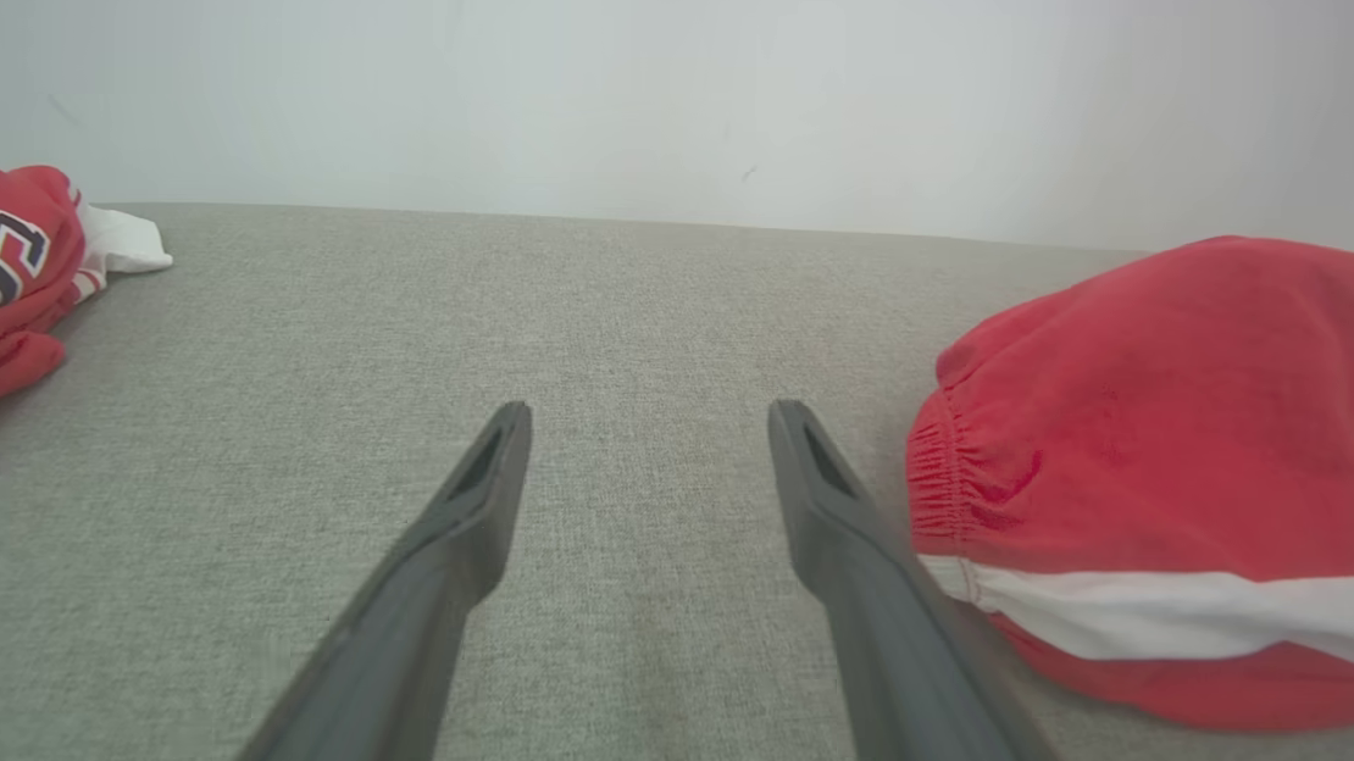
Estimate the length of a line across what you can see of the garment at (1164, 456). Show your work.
Real span ≈ 13.7 cm
Edges: (1164, 253), (1164, 716)
Span in pixels = 716 - 253 = 463 px
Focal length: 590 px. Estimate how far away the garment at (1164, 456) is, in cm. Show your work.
Depth = focal length * real span / span in pixels = 590 * 13.7 / 463 = 17.5 cm
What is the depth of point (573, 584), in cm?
17.5
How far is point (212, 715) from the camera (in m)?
0.139
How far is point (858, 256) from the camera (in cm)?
39.8
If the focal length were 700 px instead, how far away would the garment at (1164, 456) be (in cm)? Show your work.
Depth = focal length * real span / span in pixels = 700 * 13.7 / 463 = 20.7 cm
